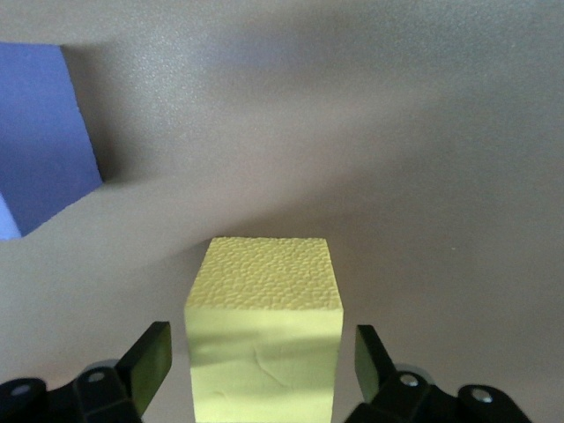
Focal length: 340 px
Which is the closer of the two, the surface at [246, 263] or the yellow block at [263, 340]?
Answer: the yellow block at [263, 340]
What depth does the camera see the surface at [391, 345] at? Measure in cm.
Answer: 20.9 cm
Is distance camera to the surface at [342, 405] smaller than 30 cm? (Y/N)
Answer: Y
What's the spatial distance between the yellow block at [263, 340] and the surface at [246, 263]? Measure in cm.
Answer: 3.8 cm
